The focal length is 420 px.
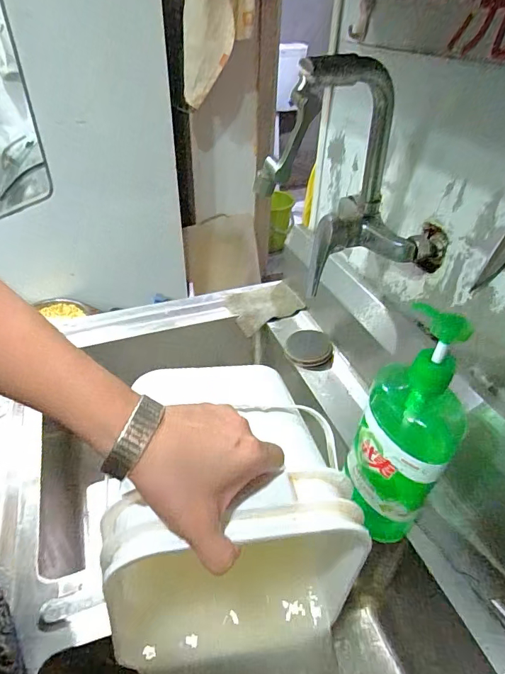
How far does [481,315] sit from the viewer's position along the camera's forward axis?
0.492 metres

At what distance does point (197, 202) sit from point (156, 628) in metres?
1.689

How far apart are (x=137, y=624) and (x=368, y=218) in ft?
1.714

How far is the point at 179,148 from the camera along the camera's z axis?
5.642 feet

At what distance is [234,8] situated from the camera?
1.163 meters

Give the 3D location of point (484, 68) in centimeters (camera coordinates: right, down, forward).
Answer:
(24.2, -28.1, 45.0)

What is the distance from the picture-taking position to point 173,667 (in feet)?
1.260

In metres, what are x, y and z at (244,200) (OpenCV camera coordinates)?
(-0.038, -0.583, 1.797)

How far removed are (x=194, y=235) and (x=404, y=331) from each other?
142.2 centimetres

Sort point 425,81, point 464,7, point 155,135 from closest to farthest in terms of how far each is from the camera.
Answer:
point 464,7 < point 425,81 < point 155,135

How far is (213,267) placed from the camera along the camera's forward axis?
1992mm

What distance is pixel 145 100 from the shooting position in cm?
148.8

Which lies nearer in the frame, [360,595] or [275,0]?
[360,595]

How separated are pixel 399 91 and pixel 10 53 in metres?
2.306

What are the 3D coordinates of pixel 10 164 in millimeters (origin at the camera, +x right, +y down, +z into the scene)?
(-1326, -946, 2264)

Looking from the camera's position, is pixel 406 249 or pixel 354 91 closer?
pixel 406 249

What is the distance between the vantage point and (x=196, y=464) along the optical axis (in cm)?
27.1

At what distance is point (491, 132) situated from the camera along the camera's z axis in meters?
0.459

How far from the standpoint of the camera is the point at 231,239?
1.913 m

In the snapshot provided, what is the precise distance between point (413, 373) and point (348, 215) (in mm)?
257

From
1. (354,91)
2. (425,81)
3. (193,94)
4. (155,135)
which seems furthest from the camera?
(155,135)

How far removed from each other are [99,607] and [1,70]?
100.08 inches

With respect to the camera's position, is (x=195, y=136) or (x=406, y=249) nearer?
(x=406, y=249)
